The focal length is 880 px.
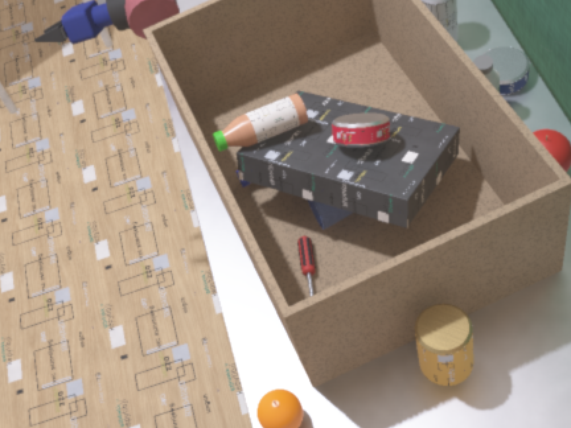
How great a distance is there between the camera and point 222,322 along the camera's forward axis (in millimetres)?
2202

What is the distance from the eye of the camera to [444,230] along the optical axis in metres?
1.370

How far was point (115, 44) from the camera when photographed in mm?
2859

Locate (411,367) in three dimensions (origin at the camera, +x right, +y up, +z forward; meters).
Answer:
(0.178, -0.218, 1.258)

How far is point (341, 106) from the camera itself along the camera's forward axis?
1.435 meters

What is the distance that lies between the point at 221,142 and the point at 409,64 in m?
0.385

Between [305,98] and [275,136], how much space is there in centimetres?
11.8

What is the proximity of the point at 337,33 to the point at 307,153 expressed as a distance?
1.186ft

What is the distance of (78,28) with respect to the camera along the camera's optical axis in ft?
5.299

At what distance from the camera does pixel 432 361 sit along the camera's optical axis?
1.175m

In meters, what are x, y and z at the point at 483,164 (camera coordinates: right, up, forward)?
(0.306, 0.077, 1.385)

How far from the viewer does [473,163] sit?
4.676ft

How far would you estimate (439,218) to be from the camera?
138.4cm

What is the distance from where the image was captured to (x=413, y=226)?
1.385 meters

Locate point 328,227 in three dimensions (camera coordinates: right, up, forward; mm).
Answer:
(68, -22, 1413)

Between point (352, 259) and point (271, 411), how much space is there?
291mm
